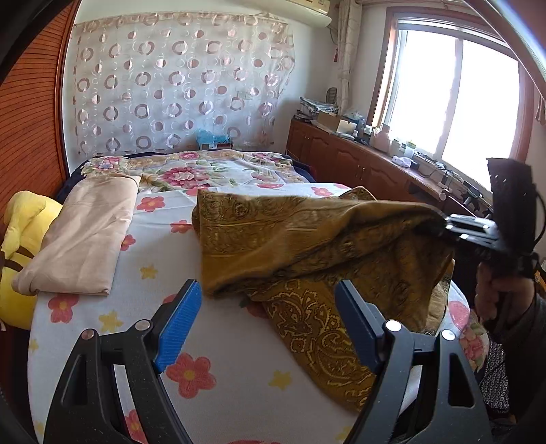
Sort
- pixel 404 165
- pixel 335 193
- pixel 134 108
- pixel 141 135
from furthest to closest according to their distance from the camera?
pixel 141 135
pixel 134 108
pixel 404 165
pixel 335 193

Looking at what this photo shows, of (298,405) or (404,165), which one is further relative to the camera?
(404,165)

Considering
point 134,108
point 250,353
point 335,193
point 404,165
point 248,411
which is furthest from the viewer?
point 134,108

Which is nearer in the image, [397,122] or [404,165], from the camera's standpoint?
[404,165]

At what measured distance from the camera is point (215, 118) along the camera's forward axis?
1789 mm

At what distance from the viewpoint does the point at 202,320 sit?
0.193m

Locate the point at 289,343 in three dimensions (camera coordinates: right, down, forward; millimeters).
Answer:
(20, 106, 179)

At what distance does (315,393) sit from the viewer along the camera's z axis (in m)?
0.145

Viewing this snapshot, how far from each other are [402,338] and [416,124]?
2041 millimetres

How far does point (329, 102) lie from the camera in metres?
2.020

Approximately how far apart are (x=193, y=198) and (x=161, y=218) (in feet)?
0.268

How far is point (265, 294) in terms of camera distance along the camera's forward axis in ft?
0.653

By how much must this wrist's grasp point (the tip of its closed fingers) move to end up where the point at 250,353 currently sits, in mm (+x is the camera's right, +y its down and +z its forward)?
(-16, 80, 44)

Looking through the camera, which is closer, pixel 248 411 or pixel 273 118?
pixel 248 411

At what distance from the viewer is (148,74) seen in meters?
1.247

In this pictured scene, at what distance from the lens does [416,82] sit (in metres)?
1.176

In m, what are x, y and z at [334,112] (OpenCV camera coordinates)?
(0.682, -1.207, 1.856)

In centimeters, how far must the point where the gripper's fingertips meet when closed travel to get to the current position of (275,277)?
6.7

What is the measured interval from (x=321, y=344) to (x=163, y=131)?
81.46 inches

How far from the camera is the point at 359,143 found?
1563 mm

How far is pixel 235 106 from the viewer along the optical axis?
1781 mm

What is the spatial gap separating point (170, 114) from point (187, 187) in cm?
120.4

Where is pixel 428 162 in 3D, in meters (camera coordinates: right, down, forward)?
(1.243, -0.532, 1.229)

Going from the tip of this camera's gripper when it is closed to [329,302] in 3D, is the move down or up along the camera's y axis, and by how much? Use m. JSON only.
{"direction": "down", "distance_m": 0.028}

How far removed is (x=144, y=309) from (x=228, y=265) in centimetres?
10.6

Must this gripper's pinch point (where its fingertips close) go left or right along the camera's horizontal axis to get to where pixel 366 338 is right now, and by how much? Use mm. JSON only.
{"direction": "right", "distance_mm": 39}

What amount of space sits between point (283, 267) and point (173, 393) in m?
0.154
